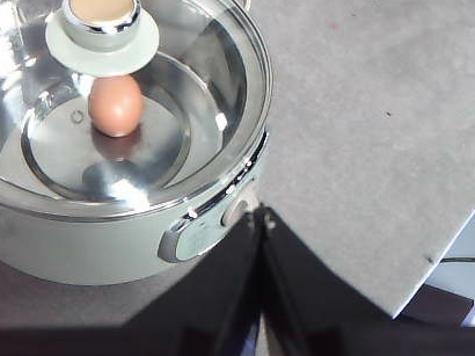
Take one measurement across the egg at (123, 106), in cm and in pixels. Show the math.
Physical size ≈ 4.5 cm
Opposite edges: (88, 106), (143, 106)
Apparent size = 143 − 88 = 55 px
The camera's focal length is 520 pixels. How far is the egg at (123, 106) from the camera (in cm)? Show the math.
Depth = focal length × physical size ÷ apparent size = 520 × 4.5 ÷ 55 = 42.5 cm
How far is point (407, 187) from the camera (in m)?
0.520
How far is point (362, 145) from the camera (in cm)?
54.0
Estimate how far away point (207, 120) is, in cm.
46.8
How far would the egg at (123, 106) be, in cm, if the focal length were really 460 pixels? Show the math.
Depth = focal length × physical size ÷ apparent size = 460 × 4.5 ÷ 55 = 37.6 cm
